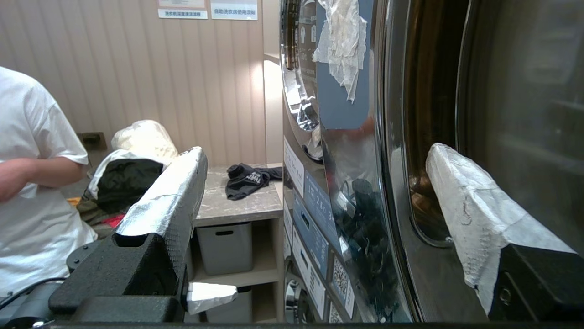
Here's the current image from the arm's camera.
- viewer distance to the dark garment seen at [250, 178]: 135 centimetres
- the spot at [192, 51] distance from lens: 134 centimetres
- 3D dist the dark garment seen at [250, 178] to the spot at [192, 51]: 63 centimetres
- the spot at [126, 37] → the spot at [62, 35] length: 24 centimetres
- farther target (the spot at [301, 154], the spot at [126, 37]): The spot at [126, 37]
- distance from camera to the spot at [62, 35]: 120 centimetres
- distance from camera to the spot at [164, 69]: 134 centimetres
